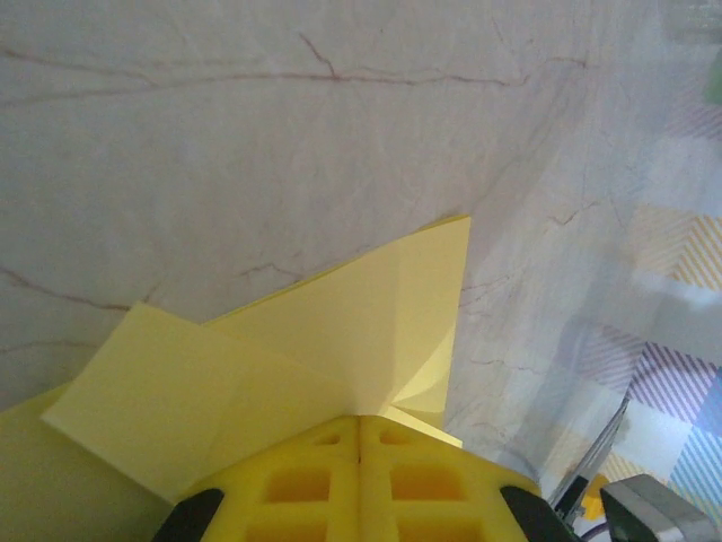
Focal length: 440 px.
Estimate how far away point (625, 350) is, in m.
0.41
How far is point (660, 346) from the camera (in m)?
0.59
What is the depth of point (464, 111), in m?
0.09
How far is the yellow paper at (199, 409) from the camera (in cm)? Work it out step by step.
True size ≈ 2.3 cm
Endpoints: (149, 489), (245, 340)
Size in pixels = sqrt((245 - 149)^2 + (489 - 340)^2) = 177 px
Depth = focal length * true size / size in pixels = 440 * 2.3 / 177 = 5.7 cm
